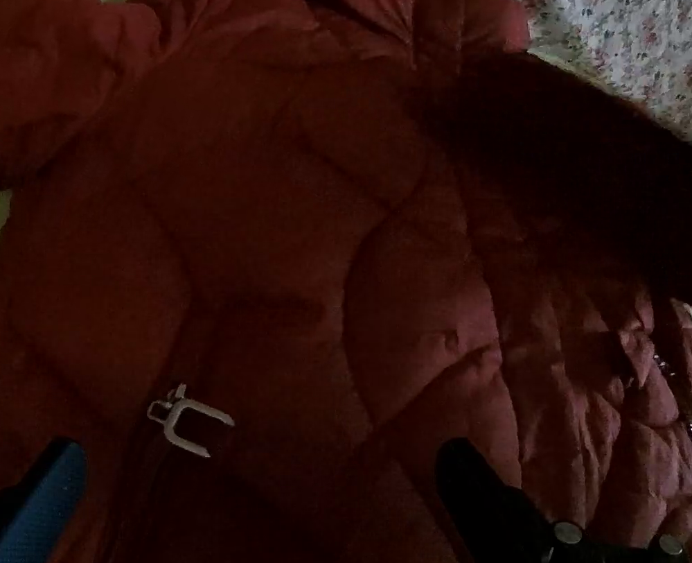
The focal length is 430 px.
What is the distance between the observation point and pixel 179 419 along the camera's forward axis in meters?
0.123

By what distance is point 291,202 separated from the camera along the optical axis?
0.586 ft

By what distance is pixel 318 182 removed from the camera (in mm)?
189

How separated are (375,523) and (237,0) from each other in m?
0.301

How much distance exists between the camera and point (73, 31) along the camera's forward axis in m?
0.169

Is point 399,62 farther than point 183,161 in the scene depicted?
Yes

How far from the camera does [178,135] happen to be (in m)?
0.176

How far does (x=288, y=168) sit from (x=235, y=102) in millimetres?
48

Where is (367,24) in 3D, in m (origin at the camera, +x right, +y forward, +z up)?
(0.026, 0.288, 0.197)

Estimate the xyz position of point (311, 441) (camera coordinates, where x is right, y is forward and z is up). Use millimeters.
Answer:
(-10, 134, -52)

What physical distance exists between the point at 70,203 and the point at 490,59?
339mm

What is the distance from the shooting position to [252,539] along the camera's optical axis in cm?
11.3

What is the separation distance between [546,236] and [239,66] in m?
0.204

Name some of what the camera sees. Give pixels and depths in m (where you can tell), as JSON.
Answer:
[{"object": "red quilted jacket", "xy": [252, 226], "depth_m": 0.168}, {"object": "raised sleeve", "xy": [591, 142]}]

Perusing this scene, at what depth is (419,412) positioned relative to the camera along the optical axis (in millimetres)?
155

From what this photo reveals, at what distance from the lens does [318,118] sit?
0.211 meters

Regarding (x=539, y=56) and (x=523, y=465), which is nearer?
(x=523, y=465)

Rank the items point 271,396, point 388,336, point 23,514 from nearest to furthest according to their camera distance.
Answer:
point 23,514 < point 271,396 < point 388,336
